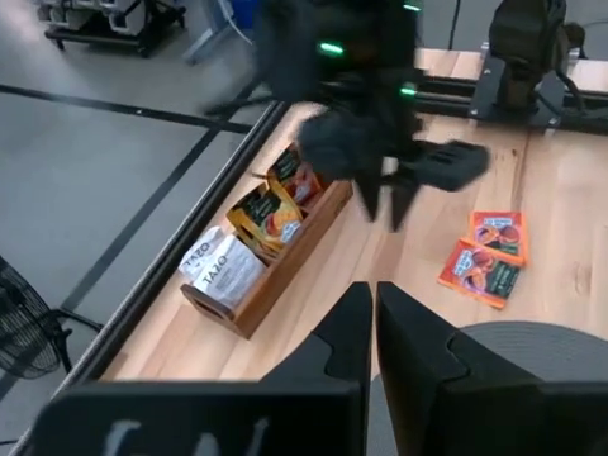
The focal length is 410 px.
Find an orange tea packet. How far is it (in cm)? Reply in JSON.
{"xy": [480, 271], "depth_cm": 46.4}
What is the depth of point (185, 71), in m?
2.62
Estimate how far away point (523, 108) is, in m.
0.58
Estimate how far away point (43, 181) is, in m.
2.13
